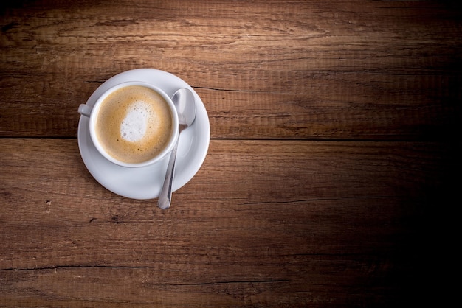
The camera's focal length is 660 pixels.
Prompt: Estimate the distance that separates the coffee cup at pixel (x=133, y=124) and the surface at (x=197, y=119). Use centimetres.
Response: 7.5 centimeters

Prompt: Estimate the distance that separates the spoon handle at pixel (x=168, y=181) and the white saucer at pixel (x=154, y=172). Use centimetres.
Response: 2.4 centimeters

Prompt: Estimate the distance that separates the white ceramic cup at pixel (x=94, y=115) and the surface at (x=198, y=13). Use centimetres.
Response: 19.3 centimeters

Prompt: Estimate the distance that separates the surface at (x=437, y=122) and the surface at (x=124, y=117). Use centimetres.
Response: 38.4 centimeters

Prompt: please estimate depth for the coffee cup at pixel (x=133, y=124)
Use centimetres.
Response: 73.6 centimeters

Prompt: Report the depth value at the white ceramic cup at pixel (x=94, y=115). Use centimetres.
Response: 73.2 centimeters

